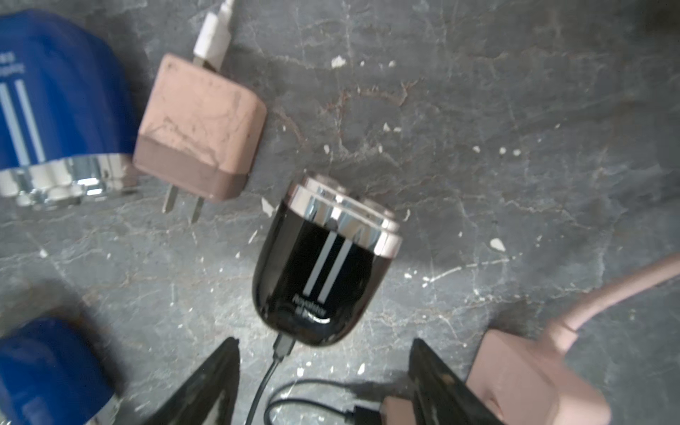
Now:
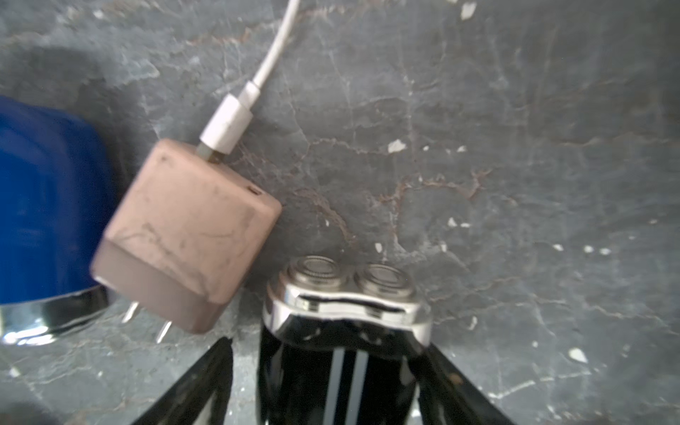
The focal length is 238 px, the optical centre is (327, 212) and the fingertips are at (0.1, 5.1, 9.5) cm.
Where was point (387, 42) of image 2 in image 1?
out of view
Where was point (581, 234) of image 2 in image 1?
[495, 137]
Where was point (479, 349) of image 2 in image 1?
[413, 238]
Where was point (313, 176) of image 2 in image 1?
[272, 88]
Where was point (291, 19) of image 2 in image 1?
out of view
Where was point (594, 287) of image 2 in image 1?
[509, 184]
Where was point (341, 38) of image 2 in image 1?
out of view
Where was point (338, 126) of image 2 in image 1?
[290, 46]
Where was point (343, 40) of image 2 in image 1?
out of view
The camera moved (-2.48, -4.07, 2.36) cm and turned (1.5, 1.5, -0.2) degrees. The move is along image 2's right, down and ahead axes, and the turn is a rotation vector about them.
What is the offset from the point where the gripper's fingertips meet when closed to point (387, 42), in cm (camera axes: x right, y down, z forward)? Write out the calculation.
In image 1: out of view, so can't triangulate
Depth ≈ 8.8 cm
Right of the camera ≈ 2.2 cm
Down from the camera ≈ -5.9 cm
Offset = (right, down, depth) − fingertips = (2.2, -5.9, 8.8) − (0.1, 5.1, 9.5) = (2.1, -11.0, -0.7) cm
Would closing now pinch that exact spot? no
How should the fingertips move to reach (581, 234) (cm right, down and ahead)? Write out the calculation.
In image 1: (495, 137)
Lens distortion: small
Corrected for the turn = (495, 137) rotated by (-1.5, -1.5, 0.2) degrees = (485, 146)
Disparity in x = 485 − 581 = -96 px
Pixels from centre = 485 − 327 = 158 px
Depth = (focal length × move right − pixels from centre × move ahead) / disparity = (238 × (-2.48) − 158 × 2.36) / (-96) = (-590.24 − 372.88) / (-96) = -963.12 / (-96) = 10.0 cm
Right of the camera = (x − centre x) × depth / focal length = (581 − 327) × 10.0 / 238 = 10.7 cm
Down from the camera = (y − centre y) × depth / focal length = (234 − 212) × 10.0 / 238 = 0.9 cm
Offset = (right, down, depth) − fingertips = (10.7, 0.9, 10.0) − (0.1, 5.1, 9.5) = (10.6, -4.2, 0.5) cm
Would closing now pinch that exact spot? no
